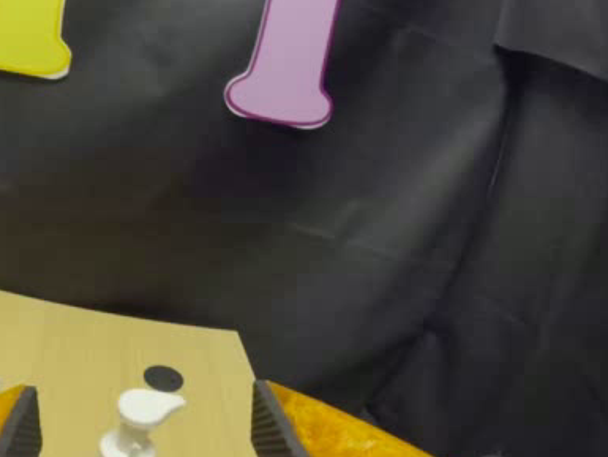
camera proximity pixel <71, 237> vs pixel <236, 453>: Pixel <236, 453>.
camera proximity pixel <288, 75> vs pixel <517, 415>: Pixel <288, 75>.
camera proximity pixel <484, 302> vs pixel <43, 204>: Pixel <43, 204>.
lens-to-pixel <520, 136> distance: 90.0 centimeters.
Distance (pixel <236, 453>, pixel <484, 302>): 57.1 centimeters.
